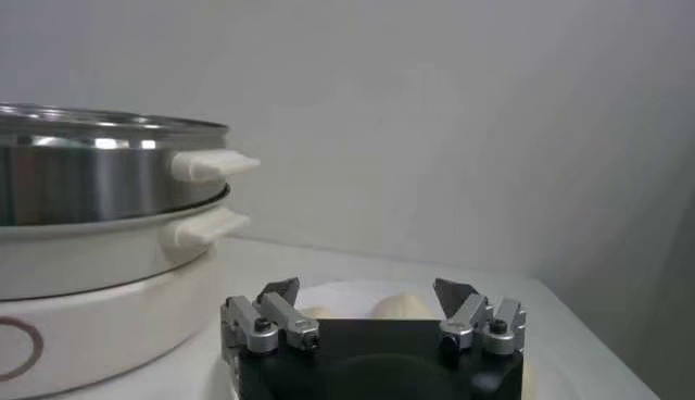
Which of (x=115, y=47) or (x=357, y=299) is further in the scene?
(x=115, y=47)

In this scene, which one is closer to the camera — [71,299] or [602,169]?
[71,299]

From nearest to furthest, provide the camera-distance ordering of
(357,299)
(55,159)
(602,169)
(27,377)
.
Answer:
(55,159), (27,377), (357,299), (602,169)

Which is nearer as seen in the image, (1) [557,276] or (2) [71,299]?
(2) [71,299]

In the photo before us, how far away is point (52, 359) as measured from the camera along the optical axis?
263 mm

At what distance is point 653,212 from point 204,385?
71.4cm

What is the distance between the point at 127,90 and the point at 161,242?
50.6 cm

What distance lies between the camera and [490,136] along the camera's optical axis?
600mm

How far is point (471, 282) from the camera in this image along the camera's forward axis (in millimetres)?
606

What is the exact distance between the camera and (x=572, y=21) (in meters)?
0.548

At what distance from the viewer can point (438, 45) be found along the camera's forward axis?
1.901 ft

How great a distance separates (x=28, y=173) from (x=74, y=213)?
36 mm

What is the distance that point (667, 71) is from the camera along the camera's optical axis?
0.547 m

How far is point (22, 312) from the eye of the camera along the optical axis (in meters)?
0.243

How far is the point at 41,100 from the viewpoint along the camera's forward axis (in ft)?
2.247

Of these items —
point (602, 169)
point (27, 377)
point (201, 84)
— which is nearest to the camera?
point (27, 377)

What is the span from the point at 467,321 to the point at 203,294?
1.005ft

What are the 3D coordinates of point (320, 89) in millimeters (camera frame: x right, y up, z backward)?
(-53, 195, -619)

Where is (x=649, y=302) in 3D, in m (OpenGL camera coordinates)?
(0.531, -0.180, -0.627)

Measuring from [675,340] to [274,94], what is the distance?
84.4cm

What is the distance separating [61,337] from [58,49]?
0.648 m

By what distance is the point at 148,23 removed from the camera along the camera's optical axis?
24.86 inches

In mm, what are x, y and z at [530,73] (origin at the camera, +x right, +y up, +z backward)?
(290, 207, -571)
